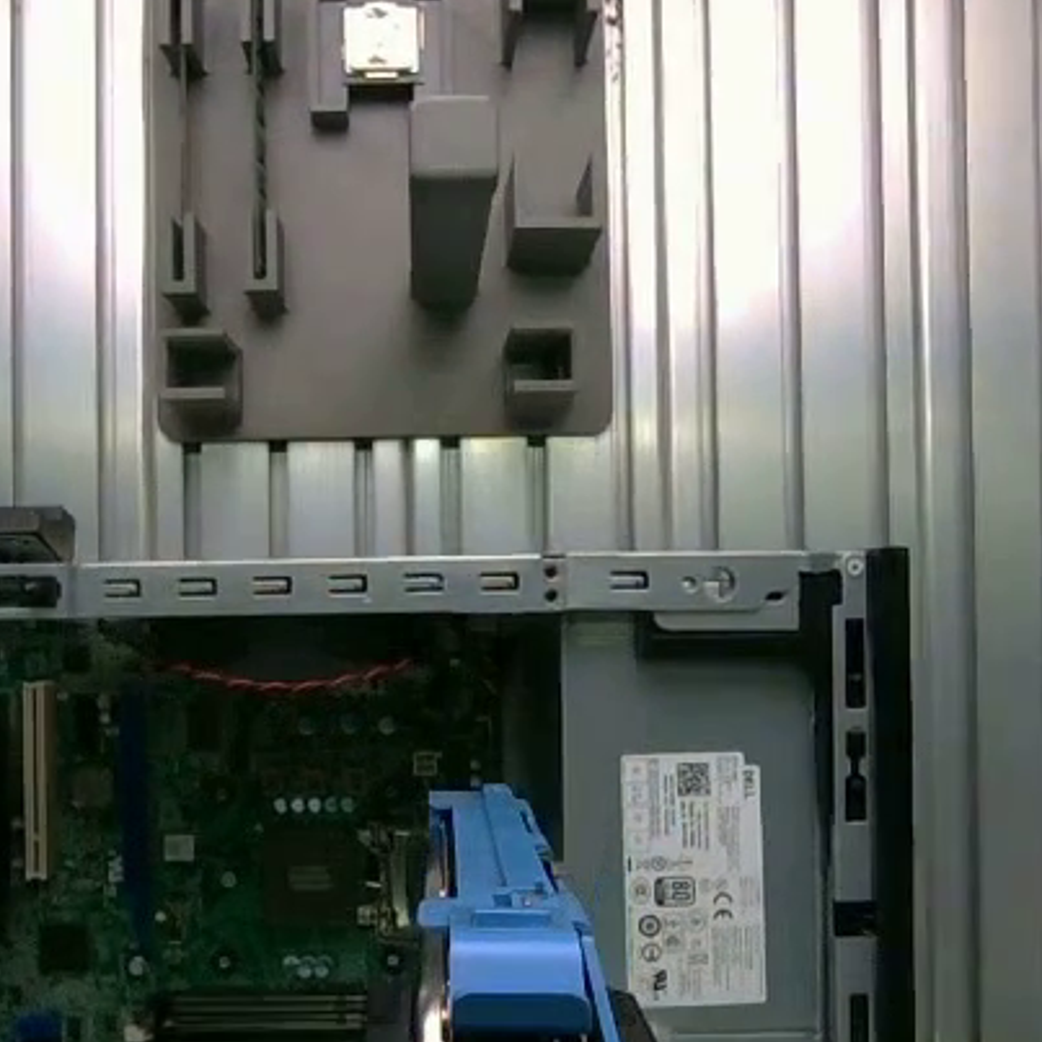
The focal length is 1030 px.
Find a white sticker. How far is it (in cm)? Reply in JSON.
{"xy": [694, 880], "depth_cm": 31.1}
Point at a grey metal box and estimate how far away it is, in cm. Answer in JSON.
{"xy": [689, 738], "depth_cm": 31.1}
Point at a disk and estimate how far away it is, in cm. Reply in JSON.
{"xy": [515, 981], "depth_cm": 12.4}
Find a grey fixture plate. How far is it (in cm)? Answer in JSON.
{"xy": [381, 231], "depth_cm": 46.2}
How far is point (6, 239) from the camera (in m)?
0.470
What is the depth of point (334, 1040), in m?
0.448
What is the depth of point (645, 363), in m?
0.469
